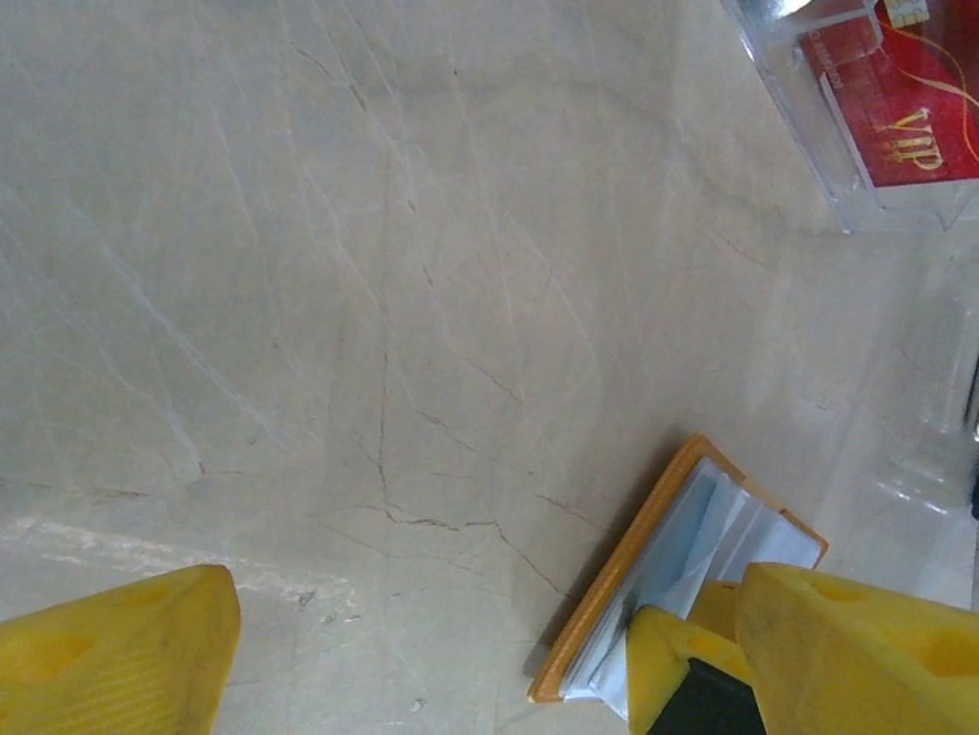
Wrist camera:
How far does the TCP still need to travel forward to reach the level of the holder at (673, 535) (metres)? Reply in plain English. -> Counting only the direction the gripper points, the holder at (673, 535) is ahead of the jaw tips by 0.096 metres.
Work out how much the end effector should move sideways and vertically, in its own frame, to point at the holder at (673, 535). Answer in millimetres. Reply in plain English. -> The sideways and vertical offset from the gripper's axis to the holder at (673, 535) is 68 millimetres to the right and 73 millimetres down.
